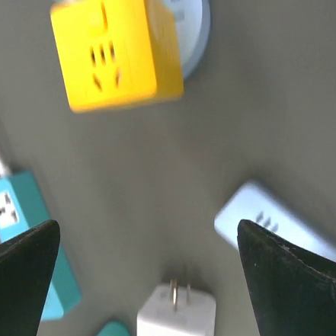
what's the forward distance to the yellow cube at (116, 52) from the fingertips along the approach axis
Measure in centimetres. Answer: ~8.3 centimeters
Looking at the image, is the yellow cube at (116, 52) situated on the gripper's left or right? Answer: Left
